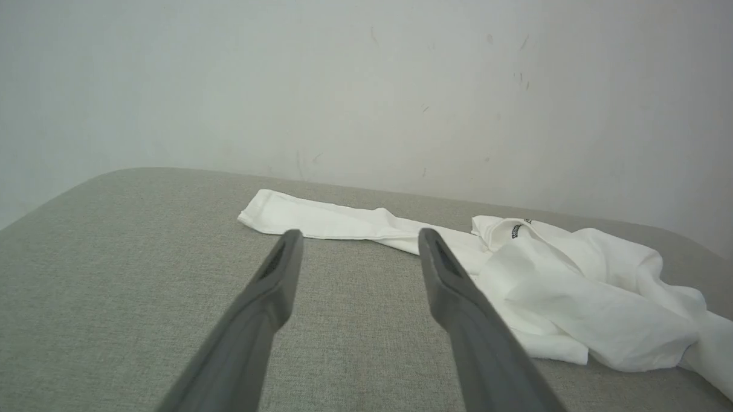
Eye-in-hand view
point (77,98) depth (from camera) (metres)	0.53
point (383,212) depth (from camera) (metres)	0.38
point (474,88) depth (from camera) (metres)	0.54
